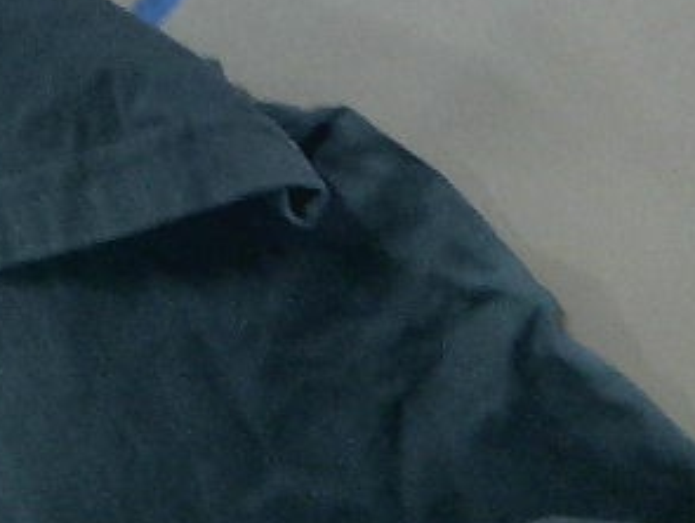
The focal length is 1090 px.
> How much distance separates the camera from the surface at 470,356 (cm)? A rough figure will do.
approx. 31 centimeters
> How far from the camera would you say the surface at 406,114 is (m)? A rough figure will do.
approx. 0.31 meters
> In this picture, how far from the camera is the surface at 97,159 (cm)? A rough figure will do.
approx. 31 centimeters
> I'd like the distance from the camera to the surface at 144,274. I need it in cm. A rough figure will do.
approx. 32 centimeters
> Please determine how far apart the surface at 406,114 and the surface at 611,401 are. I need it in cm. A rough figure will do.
approx. 10 centimeters
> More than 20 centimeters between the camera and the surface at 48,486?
yes
